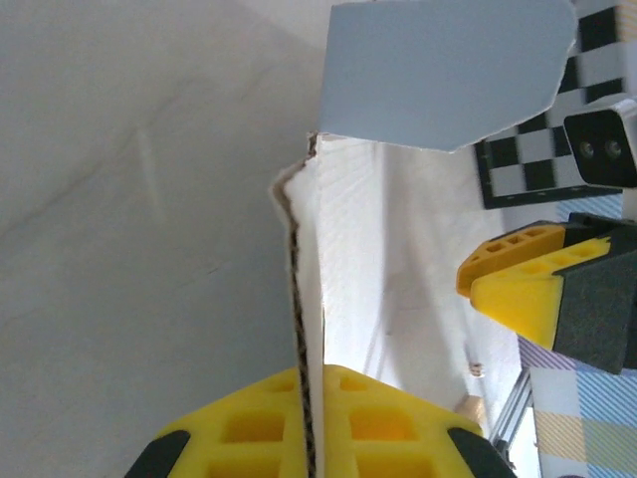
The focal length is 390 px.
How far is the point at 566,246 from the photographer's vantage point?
8.13 inches

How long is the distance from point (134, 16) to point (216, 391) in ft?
0.63

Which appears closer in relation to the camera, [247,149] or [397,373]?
[247,149]

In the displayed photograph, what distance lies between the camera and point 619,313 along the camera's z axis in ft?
0.54

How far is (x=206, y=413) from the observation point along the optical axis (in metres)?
0.07

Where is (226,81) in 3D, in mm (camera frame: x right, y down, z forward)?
(-50, -93, 227)

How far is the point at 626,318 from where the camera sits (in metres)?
0.17

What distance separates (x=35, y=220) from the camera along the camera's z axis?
5.89 inches

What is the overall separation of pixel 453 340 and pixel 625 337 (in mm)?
302

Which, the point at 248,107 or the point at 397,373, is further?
the point at 397,373

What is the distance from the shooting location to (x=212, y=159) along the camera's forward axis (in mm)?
216

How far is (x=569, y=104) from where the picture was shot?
1.609 ft

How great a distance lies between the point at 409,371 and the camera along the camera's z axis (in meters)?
0.37

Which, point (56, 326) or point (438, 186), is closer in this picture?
point (56, 326)

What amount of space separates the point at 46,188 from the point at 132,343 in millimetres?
74

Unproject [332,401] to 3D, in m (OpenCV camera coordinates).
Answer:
(0.004, 0.030, 0.072)

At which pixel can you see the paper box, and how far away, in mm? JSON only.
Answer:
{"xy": [382, 249], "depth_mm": 349}

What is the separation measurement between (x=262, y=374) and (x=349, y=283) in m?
0.11
